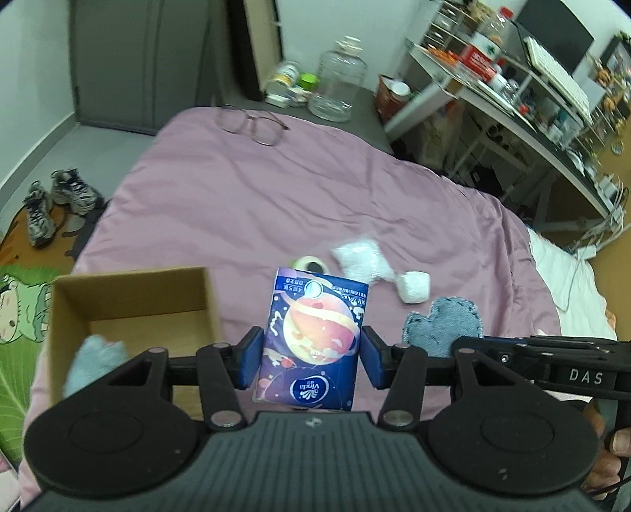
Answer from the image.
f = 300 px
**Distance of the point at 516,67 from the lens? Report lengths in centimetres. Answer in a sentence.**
It's 63.0 cm away.

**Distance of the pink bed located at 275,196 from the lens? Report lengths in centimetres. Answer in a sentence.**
It's 44.4 cm away.

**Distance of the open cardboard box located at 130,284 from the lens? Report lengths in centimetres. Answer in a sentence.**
It's 22.9 cm away.

